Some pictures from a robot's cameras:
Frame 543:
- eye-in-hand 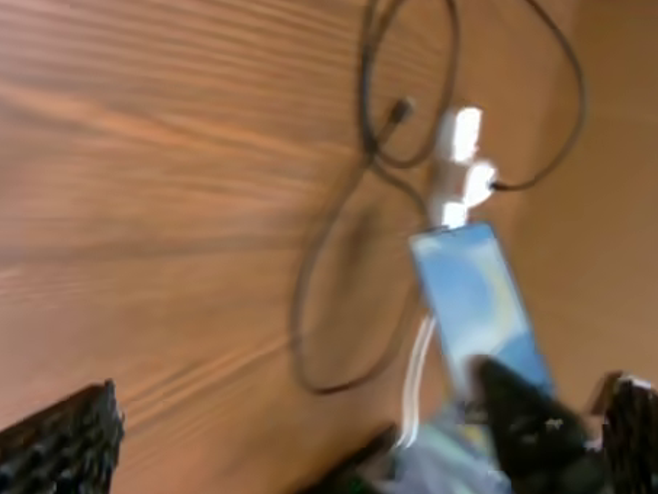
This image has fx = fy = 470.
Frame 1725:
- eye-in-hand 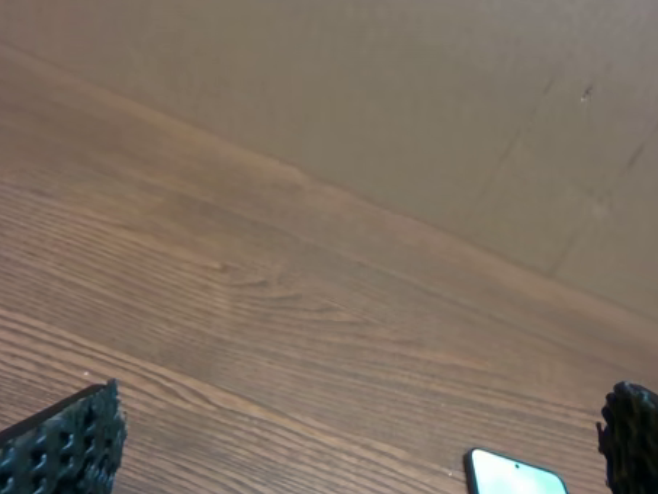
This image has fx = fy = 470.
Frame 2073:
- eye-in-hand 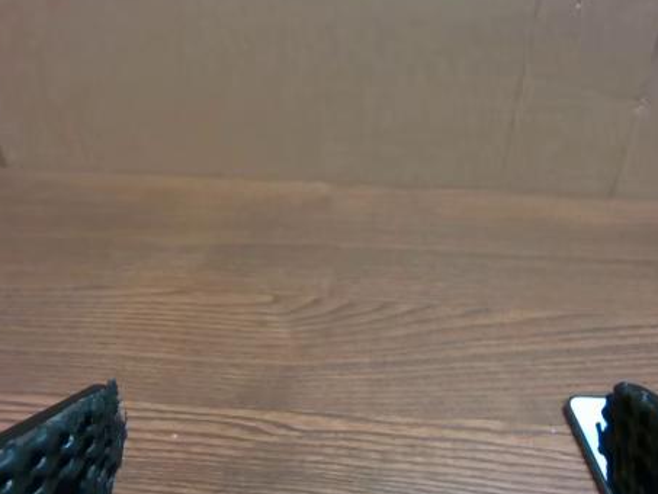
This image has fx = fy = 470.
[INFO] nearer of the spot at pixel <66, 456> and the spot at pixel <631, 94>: the spot at pixel <66, 456>
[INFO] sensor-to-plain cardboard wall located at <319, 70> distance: 56.0 centimeters
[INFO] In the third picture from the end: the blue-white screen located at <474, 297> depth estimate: 39.0 centimeters
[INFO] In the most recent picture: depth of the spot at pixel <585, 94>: 54.6 centimeters
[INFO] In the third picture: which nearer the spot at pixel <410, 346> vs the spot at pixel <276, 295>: the spot at pixel <410, 346>
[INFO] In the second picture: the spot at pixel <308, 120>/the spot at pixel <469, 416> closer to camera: the spot at pixel <469, 416>
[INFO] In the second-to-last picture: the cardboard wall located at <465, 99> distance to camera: 55.7 centimeters
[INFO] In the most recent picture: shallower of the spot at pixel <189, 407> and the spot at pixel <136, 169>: the spot at pixel <189, 407>
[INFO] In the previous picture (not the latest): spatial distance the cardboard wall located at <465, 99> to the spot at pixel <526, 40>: 9.1 centimeters
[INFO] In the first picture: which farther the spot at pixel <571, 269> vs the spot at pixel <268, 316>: the spot at pixel <571, 269>
